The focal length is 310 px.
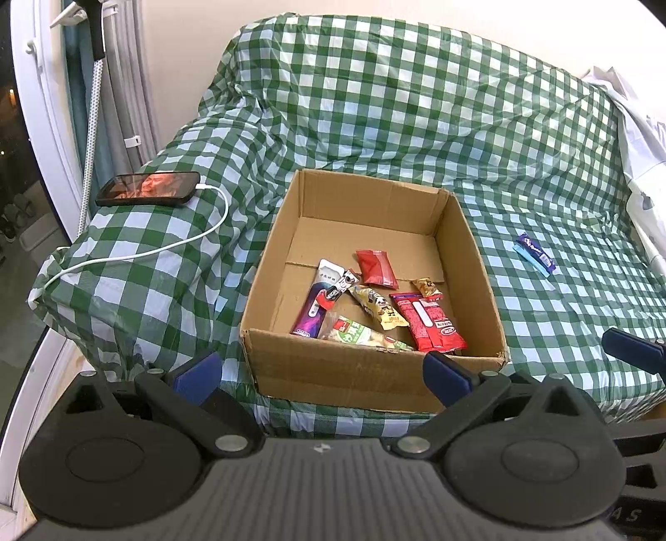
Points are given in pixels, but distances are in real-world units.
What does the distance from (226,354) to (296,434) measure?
0.467 ft

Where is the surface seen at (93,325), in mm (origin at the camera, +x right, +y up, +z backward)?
(-243, -50, -258)

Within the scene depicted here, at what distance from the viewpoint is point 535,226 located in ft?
2.19

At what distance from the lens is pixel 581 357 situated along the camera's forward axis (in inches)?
15.69

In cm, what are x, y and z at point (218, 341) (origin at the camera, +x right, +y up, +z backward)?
(-14.7, -8.7, -40.7)

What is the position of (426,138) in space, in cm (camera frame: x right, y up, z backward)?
(26.3, 35.7, -70.5)

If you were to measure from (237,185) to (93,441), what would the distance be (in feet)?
1.67

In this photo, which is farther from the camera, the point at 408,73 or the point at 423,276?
the point at 408,73

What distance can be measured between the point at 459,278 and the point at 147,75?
1.11 metres

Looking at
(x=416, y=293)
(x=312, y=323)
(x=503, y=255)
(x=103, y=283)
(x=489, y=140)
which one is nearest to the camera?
(x=103, y=283)

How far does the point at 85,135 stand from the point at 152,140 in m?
0.30

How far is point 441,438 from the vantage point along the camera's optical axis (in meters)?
0.06

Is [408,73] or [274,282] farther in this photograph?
[408,73]

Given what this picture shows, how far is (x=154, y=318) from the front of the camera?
0.955 feet

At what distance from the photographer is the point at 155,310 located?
29.6 cm

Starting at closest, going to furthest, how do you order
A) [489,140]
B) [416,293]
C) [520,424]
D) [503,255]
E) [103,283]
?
[520,424]
[103,283]
[416,293]
[503,255]
[489,140]

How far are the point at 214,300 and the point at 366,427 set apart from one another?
274 mm

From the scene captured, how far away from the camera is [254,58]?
614mm

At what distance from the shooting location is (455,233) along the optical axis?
0.47m

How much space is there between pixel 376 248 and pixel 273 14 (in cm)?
75.0

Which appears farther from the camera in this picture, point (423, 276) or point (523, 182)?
point (523, 182)

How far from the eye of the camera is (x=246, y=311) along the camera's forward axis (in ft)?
0.97

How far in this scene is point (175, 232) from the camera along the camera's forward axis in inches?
14.05
